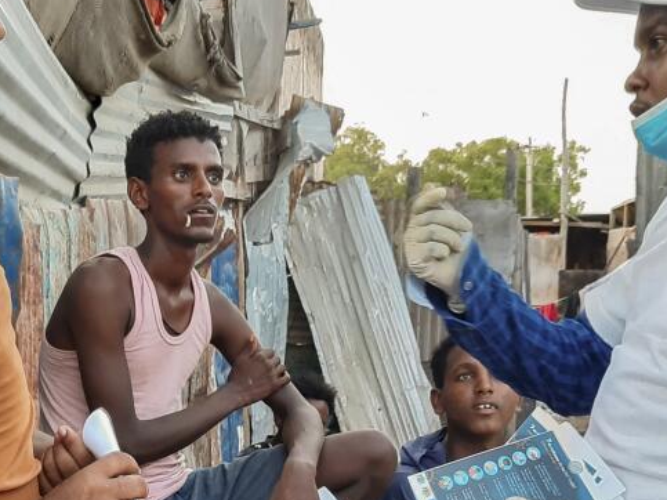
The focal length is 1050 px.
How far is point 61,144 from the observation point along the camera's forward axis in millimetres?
3700

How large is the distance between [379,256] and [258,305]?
4.73ft

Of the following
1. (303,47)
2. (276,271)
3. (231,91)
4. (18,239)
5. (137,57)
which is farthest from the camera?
(303,47)

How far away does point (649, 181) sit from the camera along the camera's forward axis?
3467mm

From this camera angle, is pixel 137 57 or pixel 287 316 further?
pixel 287 316

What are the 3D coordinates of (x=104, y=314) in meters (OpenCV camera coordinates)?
(-0.62, 0.17, 2.78)

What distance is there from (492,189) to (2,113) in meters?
33.3

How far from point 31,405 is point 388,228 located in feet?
25.8

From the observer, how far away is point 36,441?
1.91 meters

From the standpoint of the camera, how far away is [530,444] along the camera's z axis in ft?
6.71

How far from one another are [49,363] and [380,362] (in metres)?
5.52

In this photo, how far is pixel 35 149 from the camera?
3.42 meters

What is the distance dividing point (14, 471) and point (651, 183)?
244 centimetres

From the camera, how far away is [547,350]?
2.29 m

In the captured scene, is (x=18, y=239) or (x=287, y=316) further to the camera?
(x=287, y=316)

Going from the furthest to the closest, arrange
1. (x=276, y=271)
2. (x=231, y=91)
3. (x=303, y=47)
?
(x=303, y=47) > (x=276, y=271) > (x=231, y=91)

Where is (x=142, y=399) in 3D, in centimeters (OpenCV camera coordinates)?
(-54, 42, 291)

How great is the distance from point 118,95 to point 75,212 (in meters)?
0.93

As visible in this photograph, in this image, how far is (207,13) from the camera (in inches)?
255

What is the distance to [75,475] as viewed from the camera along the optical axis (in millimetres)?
1506

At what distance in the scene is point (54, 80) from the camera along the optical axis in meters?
3.49

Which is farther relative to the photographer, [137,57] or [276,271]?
[276,271]

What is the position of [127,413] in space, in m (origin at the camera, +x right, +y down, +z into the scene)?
(-0.55, 0.43, 2.74)
